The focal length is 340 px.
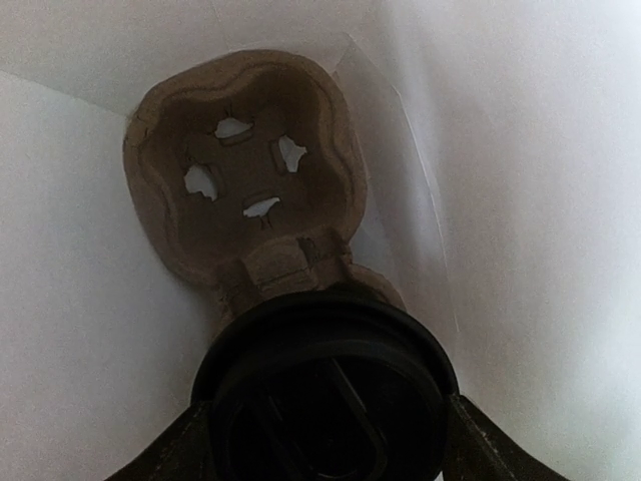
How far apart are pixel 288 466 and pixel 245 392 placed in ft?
0.098

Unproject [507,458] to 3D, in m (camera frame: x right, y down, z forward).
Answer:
(0.039, 0.048, 0.056)

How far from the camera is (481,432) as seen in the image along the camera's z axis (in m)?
0.068

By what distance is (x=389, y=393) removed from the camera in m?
0.078

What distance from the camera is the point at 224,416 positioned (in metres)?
0.074

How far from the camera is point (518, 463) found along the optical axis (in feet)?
0.174

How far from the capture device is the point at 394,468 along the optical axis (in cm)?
8.1

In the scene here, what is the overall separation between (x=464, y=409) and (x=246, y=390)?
57 mm

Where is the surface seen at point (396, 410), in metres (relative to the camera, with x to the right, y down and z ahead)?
(0.018, 0.044, 0.079)

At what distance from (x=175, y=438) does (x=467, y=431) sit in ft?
0.241

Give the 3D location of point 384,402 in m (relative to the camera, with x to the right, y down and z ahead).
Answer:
(0.015, 0.041, 0.078)

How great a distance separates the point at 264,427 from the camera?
0.255 ft

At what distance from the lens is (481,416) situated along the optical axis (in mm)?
74

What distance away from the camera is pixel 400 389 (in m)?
0.077

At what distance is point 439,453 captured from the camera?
0.260 ft
